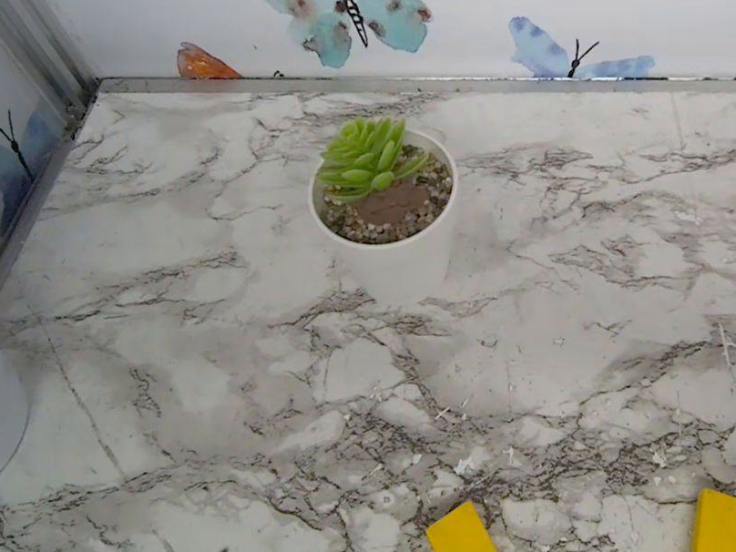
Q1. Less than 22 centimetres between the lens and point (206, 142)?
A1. no

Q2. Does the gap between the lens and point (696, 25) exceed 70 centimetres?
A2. no

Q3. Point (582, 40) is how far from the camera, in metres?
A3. approximately 0.513 metres

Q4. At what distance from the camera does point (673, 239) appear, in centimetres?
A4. approximately 42.2 centimetres

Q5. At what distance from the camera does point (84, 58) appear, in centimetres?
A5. approximately 62.4 centimetres

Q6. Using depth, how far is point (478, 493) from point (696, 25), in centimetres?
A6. approximately 40.9 centimetres

